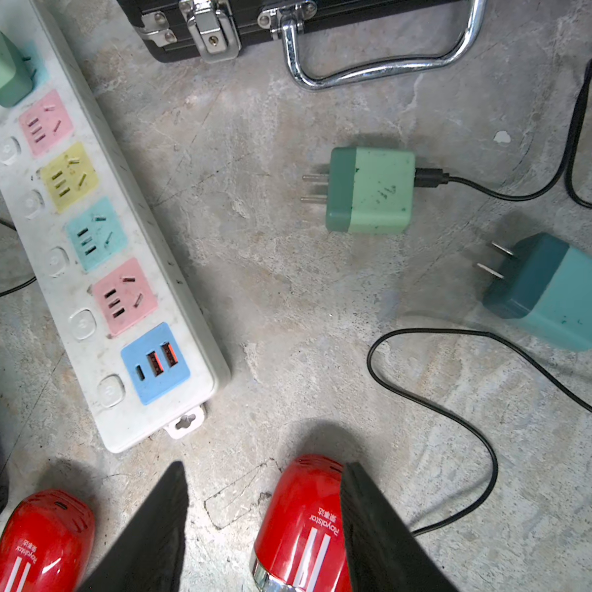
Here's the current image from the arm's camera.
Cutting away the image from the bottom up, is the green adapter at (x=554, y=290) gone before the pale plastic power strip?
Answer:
no
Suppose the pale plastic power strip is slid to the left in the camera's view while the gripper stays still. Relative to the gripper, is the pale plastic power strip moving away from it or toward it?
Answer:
away from it
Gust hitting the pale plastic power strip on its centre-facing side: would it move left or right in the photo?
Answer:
left
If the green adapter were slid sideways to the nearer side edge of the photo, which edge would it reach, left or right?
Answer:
right
